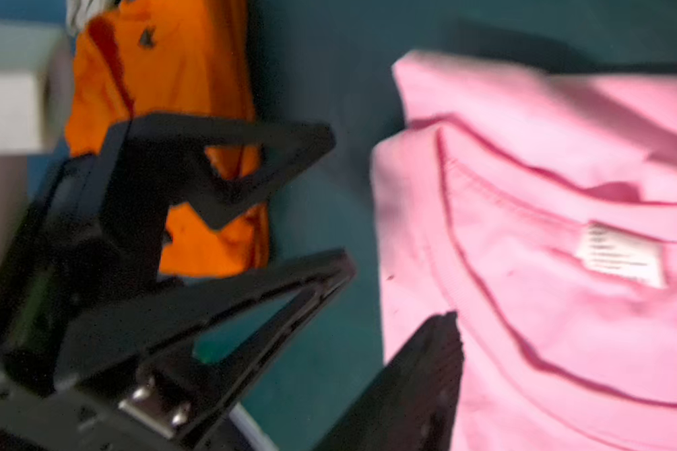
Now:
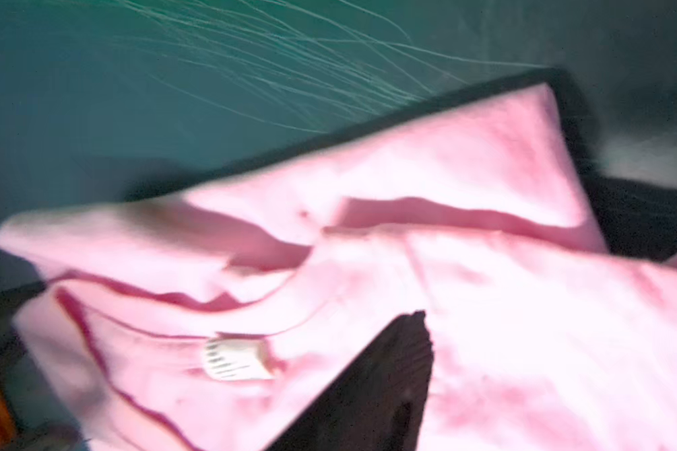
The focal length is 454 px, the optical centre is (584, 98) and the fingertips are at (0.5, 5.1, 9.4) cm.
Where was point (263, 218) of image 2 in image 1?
out of view
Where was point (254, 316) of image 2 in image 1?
[664, 218]
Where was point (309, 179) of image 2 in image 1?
out of view
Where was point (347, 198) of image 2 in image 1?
out of view
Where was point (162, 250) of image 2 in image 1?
[580, 124]
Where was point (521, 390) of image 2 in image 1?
out of view
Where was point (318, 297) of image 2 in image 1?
out of view
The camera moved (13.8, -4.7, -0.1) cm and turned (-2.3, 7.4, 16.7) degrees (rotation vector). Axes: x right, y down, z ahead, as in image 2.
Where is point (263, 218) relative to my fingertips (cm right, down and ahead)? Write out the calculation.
Match in image 1: out of view, so can't triangulate
Estimated depth ≈ 16.9 cm
Right of the camera ≈ -12.0 cm
Down from the camera ≈ 4.2 cm
Offset = (right, down, depth) - fingertips = (-12.0, 4.2, 16.9) - (0.5, 5.1, 9.4) = (-12.5, -0.9, 7.5) cm
Would the fingertips close on that exact spot? no
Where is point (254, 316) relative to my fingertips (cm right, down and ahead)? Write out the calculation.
Match in image 1: (664, 218)
Lens distortion: small
Without the rotation = (664, 218) rotated by (2.3, -7.4, -16.7) degrees = (632, 178)
Shift in x = 632 - 254 = 378 px
Pixels from centre = 632 - 584 = 48 px
Depth = (focal length * move right - pixels from centre * move ahead) / shift = (454 * 13.8 - 48 * (-0.1)) / 378 = (6265.2 - (-4.8)) / 378 = 6270 / 378 = 16.6 cm
Right of the camera ≈ -12.1 cm
Down from the camera ≈ 7.5 cm
Offset = (right, down, depth) - fingertips = (-12.1, 7.5, 16.6) - (0.5, 5.1, 9.4) = (-12.6, 2.4, 7.2) cm
Would the fingertips close on that exact spot? no
